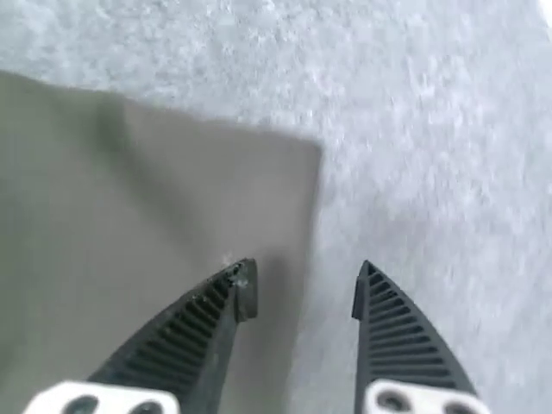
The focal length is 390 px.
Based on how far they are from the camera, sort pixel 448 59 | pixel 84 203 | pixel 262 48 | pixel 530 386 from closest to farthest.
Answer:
pixel 84 203 → pixel 262 48 → pixel 448 59 → pixel 530 386

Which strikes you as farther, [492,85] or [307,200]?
[492,85]

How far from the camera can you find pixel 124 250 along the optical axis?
0.158 m

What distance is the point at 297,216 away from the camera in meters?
0.181

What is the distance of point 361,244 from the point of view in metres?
0.193

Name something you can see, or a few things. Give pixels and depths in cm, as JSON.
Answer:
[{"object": "olive shirt", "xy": [128, 215], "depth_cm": 15.8}]

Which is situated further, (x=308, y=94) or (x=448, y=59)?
(x=448, y=59)

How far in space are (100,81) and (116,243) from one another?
6.4cm

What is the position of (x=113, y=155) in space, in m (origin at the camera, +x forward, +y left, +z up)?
(0.155, 0.068, 0.021)

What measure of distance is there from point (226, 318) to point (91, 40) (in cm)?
11.9

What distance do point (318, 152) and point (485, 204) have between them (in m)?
0.104

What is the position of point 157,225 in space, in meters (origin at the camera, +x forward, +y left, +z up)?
(0.162, 0.053, -0.008)

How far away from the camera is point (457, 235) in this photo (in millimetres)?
212

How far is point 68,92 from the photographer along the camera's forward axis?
5.86 inches

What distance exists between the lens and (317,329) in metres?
0.187

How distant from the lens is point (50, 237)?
0.491 ft

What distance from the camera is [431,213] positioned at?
206 millimetres

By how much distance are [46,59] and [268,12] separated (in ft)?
0.302
